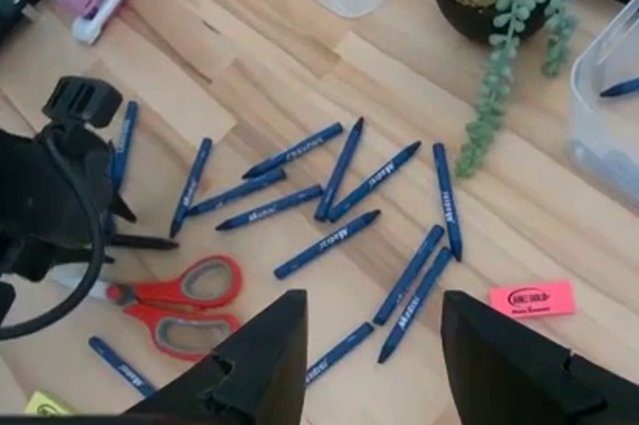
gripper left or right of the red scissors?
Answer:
right
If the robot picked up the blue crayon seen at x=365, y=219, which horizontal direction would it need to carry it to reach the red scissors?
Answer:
left
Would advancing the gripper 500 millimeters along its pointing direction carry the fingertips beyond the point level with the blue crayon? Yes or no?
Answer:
yes
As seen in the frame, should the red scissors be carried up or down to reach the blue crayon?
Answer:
up
